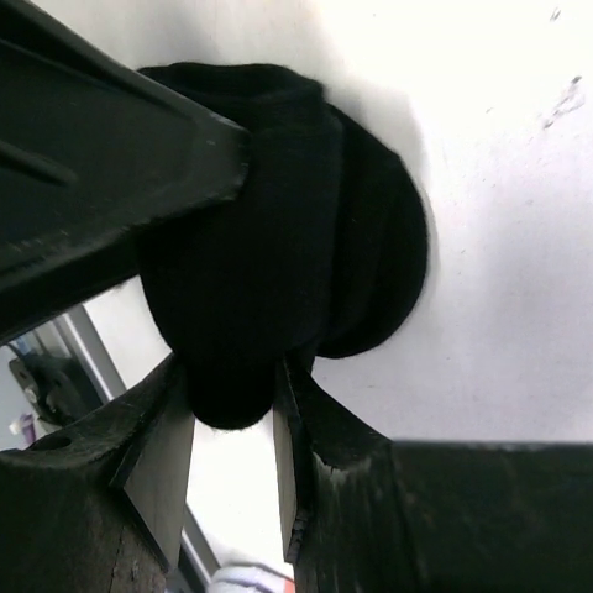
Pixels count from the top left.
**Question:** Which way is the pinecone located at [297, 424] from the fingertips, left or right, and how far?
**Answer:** Not visible.

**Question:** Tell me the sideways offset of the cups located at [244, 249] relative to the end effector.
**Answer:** Cups not visible.

